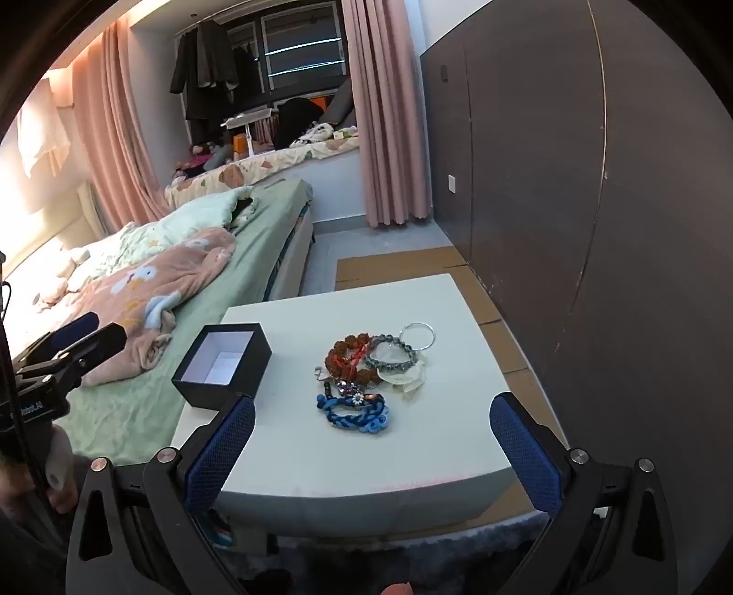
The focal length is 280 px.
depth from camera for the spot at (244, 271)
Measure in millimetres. Roughly 678 millimetres.
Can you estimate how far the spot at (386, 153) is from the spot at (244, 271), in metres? Roughly 1.244 metres.
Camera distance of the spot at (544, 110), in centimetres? Roughly 46.9 centimetres.
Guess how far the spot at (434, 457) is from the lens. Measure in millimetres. Roughly 250 millimetres.
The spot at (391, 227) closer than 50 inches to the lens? No.
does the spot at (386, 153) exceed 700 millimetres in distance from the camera Yes.
